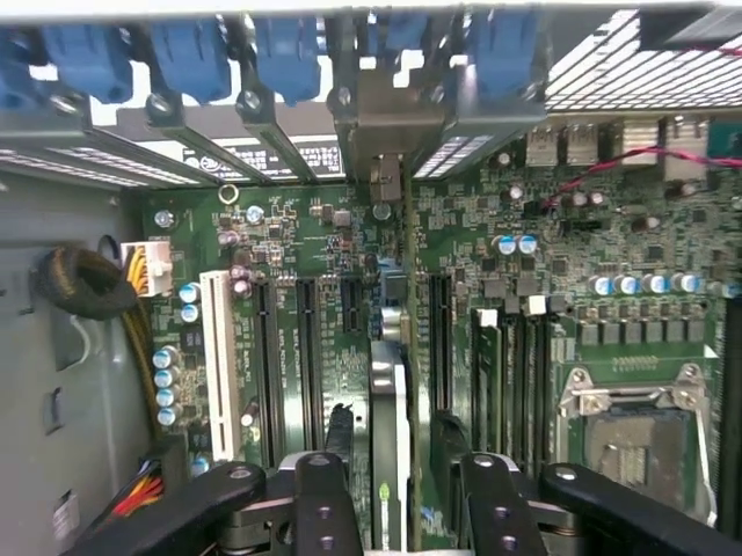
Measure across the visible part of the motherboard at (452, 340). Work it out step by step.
Real size ≈ 27.0 cm
Endpoints: (157, 369), (723, 314)
Apparent size = √((723 − 157)² + (369 − 314)²) = 569 px
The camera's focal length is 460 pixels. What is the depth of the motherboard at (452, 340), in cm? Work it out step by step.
Distance = focal length × real size / apparent size = 460 × 27.0 / 569 = 21.8 cm
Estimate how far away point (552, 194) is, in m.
0.210
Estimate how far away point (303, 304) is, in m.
0.213
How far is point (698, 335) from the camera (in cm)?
21.4
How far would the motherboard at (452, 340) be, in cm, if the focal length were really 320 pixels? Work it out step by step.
Distance = focal length × real size / apparent size = 320 × 27.0 / 569 = 15.2 cm
